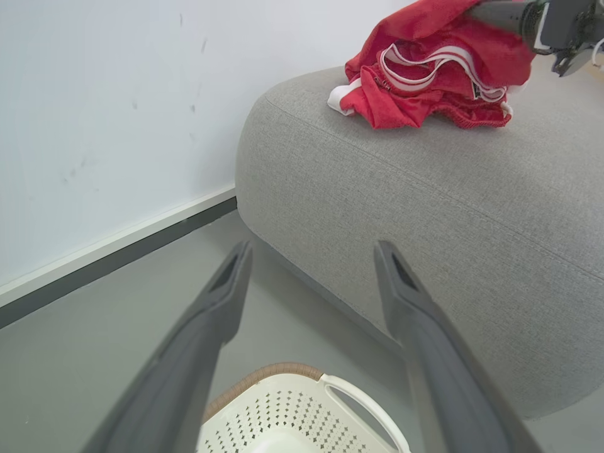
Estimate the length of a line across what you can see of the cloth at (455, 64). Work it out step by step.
Real size: about 21.0 cm
Edge pixels: (346, 64), (530, 64)
Size in pixels = 530 - 346 = 184 px
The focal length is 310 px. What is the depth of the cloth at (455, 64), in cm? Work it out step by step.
Depth = focal length * real size / size in pixels = 310 * 21.0 / 184 = 35.4 cm
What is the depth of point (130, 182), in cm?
50.0
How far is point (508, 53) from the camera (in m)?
0.301
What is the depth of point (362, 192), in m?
0.362
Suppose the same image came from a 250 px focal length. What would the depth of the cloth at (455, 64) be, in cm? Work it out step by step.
Depth = focal length * real size / size in pixels = 250 * 21.0 / 184 = 28.5 cm
